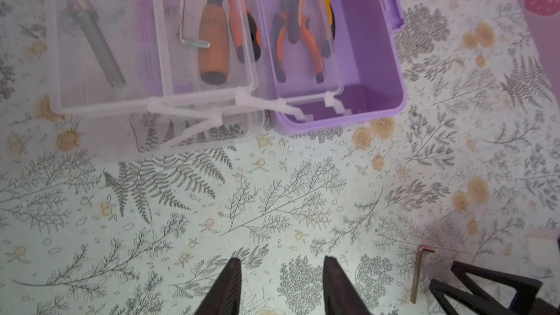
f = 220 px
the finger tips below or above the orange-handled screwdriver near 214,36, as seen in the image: below
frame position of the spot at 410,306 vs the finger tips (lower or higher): lower
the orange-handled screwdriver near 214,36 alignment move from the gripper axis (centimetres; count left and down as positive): (5.7, -7.7)
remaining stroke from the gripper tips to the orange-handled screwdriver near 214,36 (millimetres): 148
